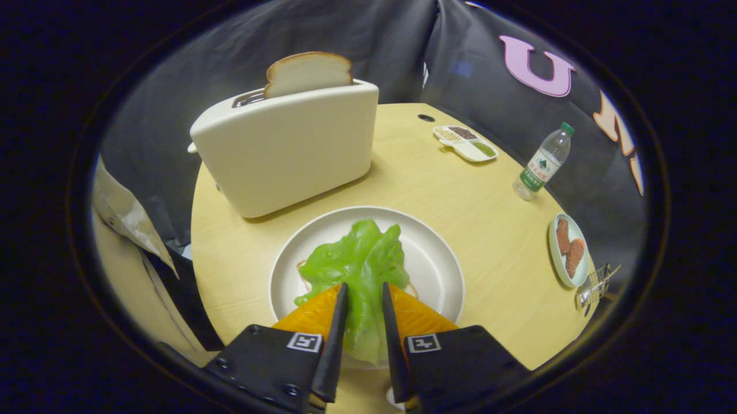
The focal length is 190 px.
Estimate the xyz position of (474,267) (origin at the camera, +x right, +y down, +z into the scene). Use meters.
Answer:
(0.139, 0.084, 0.225)

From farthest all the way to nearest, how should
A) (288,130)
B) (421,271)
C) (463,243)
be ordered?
(463,243) > (421,271) > (288,130)

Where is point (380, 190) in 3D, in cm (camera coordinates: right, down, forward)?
(1.0, -4.2, 28.8)

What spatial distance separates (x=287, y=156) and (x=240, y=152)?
0.05 meters

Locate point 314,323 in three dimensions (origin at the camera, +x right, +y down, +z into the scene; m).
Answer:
(-0.032, 0.067, 0.082)

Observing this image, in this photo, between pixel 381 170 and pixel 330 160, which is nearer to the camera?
pixel 330 160

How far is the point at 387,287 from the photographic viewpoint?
124 mm

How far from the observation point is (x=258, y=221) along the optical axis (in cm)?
23.6

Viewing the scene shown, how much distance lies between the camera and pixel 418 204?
28.0cm

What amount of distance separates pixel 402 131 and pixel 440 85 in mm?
465

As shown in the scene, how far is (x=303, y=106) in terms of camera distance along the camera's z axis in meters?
0.13

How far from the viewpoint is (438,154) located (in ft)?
1.21

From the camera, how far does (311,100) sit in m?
0.13

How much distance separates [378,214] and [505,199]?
27.6 centimetres

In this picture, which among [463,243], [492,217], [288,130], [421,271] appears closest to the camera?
[288,130]

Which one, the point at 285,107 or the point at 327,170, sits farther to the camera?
the point at 327,170

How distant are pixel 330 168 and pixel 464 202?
22.2cm

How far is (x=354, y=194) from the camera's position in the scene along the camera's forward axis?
0.912ft

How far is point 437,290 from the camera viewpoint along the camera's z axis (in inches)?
7.45

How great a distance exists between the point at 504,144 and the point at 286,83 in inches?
27.40

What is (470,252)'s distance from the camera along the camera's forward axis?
239mm

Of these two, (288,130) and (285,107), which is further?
(288,130)

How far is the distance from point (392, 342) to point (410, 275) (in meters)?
0.14
